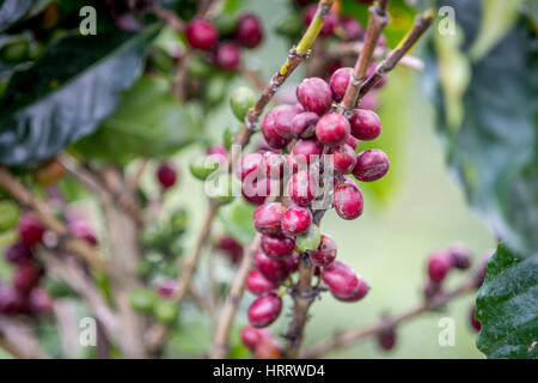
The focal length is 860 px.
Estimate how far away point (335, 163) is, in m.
0.317
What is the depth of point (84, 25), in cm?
43.1
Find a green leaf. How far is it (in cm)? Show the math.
Location: (145, 125)
Opposite edges: (78, 149), (196, 105)
Size in the image = sqrt((196 - 78)^2 + (149 - 105)^2) = 126 px
Physical size ≈ 6.7 cm
Distance from the camera = focal length * physical size / size in the image = 860 * 6.7 / 126 = 45.7 cm
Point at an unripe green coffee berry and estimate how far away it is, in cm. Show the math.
Location: (242, 102)
Opposite edges: (238, 119), (245, 86)
Size in the image = sqrt((245 - 238)^2 + (119 - 86)^2) = 34 px
Physical size ≈ 1.4 cm
Distance from the camera = focal length * physical size / size in the image = 860 * 1.4 / 34 = 35.4 cm
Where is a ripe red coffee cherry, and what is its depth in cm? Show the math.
Location: (273, 132)
Opposite edges: (267, 113), (279, 147)
Size in the image = sqrt((279 - 267)^2 + (147 - 113)^2) = 36 px
Physical size ≈ 1.4 cm
Distance from the camera = focal length * physical size / size in the image = 860 * 1.4 / 36 = 33.4 cm
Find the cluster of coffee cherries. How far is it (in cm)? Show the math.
Location: (225, 37)
Opposite edges: (187, 40), (262, 35)
Size in the image = sqrt((262 - 187)^2 + (40 - 35)^2) = 75 px
Physical size ≈ 4.2 cm
Distance from the camera = focal length * physical size / size in the image = 860 * 4.2 / 75 = 48.2 cm
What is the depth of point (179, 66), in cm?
48.8
